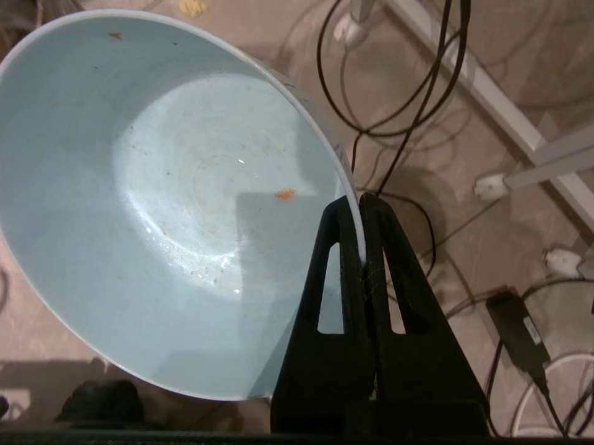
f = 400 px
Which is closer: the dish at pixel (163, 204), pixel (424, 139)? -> the dish at pixel (163, 204)
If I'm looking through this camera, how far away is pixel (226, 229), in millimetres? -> 172 millimetres
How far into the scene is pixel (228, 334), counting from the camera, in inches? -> 6.6 inches
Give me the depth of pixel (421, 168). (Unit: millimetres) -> 641 millimetres
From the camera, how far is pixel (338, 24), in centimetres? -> 63.1 centimetres
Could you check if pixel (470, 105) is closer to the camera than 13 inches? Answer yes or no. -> no
